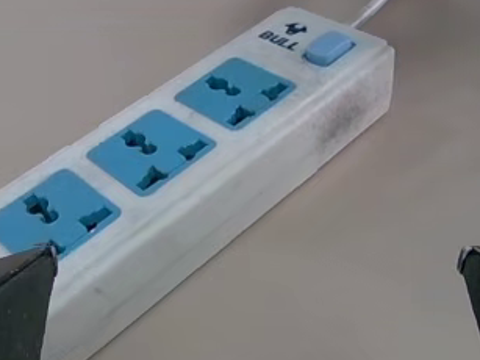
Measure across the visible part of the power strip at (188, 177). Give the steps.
Real span ≈ 5.9 cm
Endpoints: (133, 105), (234, 237)
Apparent span = √((234 − 133)² + (237 − 105)²) = 166 px
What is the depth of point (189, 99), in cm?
21.8
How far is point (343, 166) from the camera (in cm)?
23.3
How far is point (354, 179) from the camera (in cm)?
22.7
